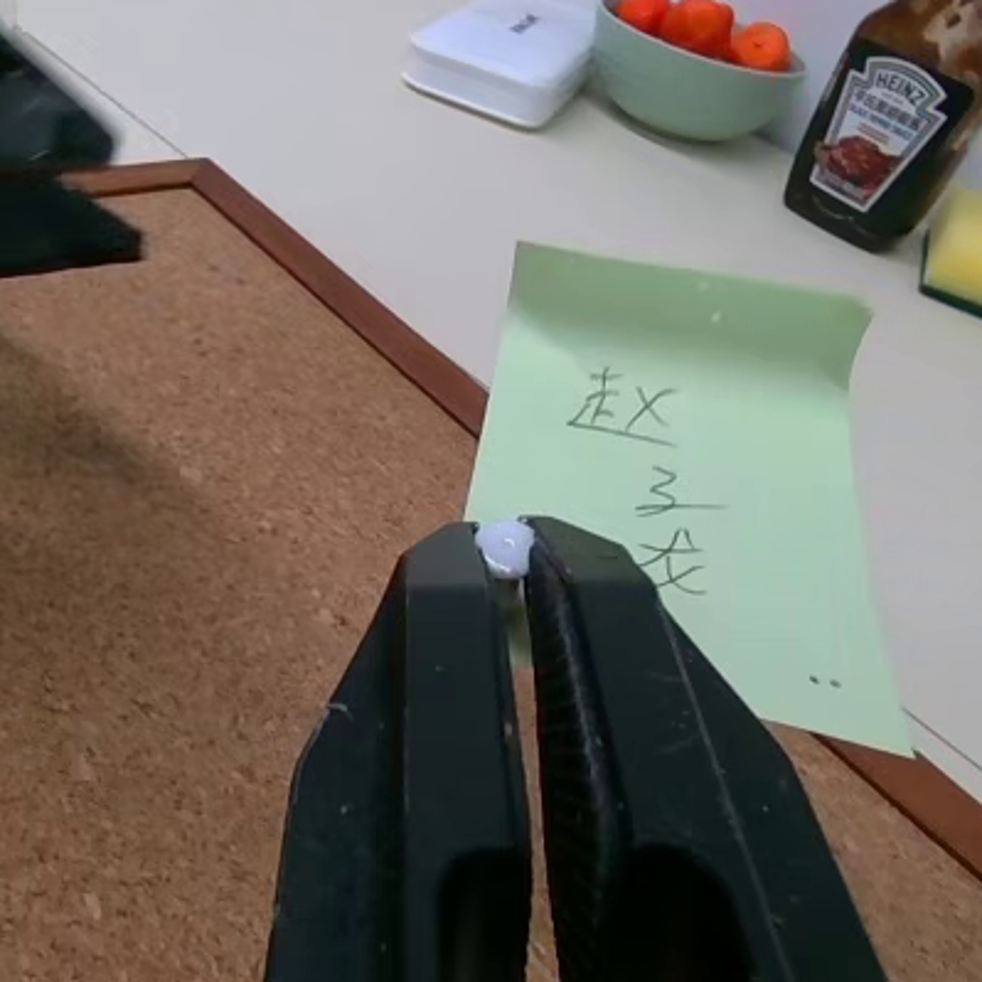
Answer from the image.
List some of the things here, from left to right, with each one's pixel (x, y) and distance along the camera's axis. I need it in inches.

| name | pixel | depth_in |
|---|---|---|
| green sticky note | [695, 422] | 5.4 |
| orange cherry tomato | [761, 45] | 21.7 |

